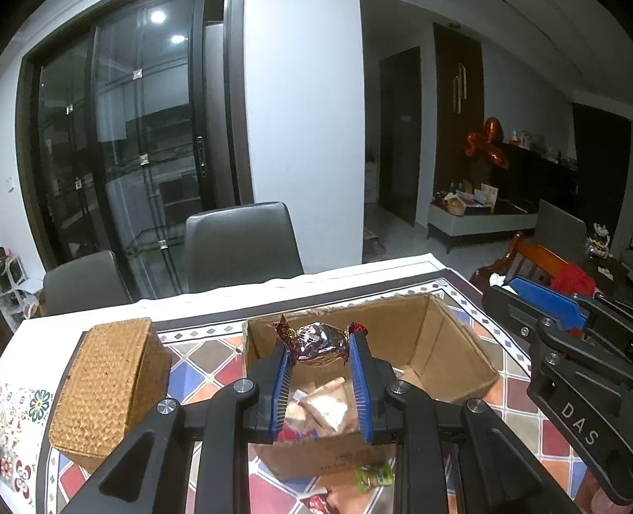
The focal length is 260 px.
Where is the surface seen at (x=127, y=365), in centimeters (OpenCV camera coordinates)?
(-27.0, 14.9, 27.1)

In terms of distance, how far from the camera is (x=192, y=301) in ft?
1.831

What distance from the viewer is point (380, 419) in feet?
0.213

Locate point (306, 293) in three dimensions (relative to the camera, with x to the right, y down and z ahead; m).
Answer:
(-0.022, 0.082, 0.577)

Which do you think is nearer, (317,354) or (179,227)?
(317,354)

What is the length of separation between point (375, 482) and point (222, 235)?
80.2cm

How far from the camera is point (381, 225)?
290.8 centimetres

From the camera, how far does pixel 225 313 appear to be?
0.520 meters

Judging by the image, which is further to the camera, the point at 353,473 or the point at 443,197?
the point at 443,197

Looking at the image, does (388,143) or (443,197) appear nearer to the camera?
(443,197)

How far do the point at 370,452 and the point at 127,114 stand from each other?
1640mm

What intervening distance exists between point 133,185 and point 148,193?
0.359ft

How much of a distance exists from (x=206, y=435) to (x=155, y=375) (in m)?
0.371

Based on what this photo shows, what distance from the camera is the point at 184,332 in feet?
1.531

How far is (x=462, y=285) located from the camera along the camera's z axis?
56.8 centimetres

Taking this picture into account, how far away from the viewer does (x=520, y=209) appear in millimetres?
2336

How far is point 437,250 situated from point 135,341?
97.07 inches

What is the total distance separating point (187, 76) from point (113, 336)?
4.236ft

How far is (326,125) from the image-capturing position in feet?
3.889

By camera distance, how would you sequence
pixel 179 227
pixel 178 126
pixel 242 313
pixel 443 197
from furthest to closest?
pixel 443 197 → pixel 179 227 → pixel 178 126 → pixel 242 313

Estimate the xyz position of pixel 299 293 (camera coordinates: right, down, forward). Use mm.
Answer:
(-39, 82, 579)

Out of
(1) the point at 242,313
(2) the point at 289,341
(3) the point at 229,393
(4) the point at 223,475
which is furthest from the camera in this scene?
(1) the point at 242,313

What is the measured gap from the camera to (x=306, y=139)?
1198 mm
